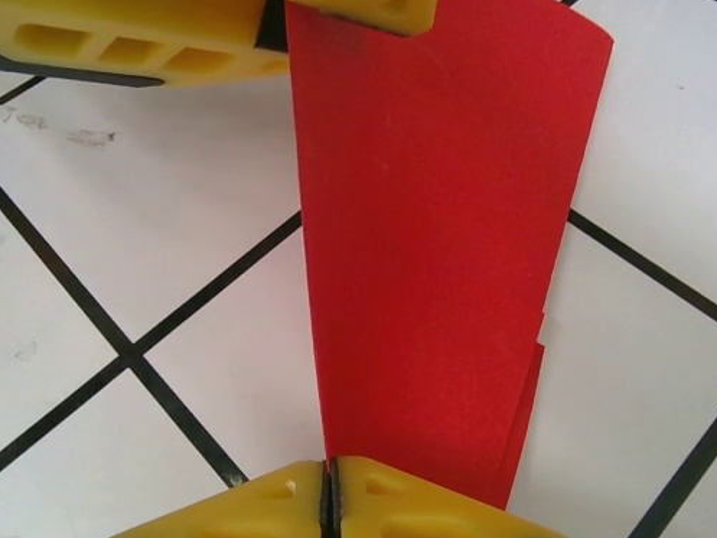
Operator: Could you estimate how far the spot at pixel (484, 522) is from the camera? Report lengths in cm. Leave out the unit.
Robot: 6.9
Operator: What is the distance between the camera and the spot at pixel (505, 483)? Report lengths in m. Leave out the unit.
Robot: 0.113
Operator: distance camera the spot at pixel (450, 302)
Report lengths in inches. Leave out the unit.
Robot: 5.0
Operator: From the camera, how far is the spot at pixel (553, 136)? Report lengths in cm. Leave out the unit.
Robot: 15.2
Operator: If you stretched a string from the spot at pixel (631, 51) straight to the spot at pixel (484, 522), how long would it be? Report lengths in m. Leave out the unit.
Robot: 0.156
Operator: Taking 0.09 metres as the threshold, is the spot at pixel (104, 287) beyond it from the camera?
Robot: yes
